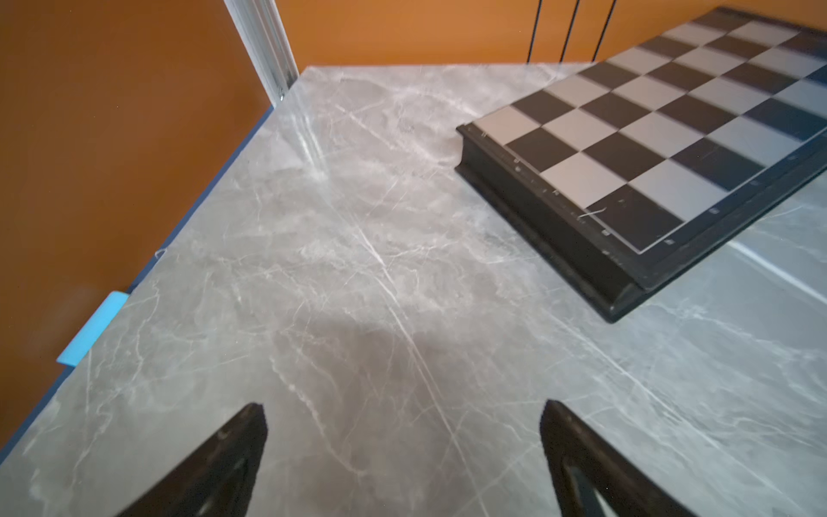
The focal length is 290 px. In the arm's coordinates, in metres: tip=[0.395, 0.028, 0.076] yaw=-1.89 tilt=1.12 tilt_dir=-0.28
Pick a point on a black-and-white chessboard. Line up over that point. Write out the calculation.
Black-and-white chessboard: pixel (650, 147)
Where the gripper would land: (417, 440)
Gap right in the picture ≈ 0.160 m
Gap up in the picture ≈ 0.148 m
Picture right, in the arm's axes = (cos(yaw), sin(yaw)) = (cos(-1.89), sin(-1.89)) = (-0.314, -0.949)
Picture up, in the arm's axes = (-sin(yaw), cos(yaw)) = (0.949, -0.314)
Move = gap right · picture right + gap up · picture up = 0.160 · (-0.314, -0.949) + 0.148 · (0.949, -0.314) = (0.090, -0.198) m
Target = tip + move = (0.395, 0.028) + (0.090, -0.198) = (0.485, -0.170) m
Length of the move = √(0.090² + (-0.198)²) = 0.217 m
Lined up already (within 0.02 m)? 0.217 ≥ 0.02, so no
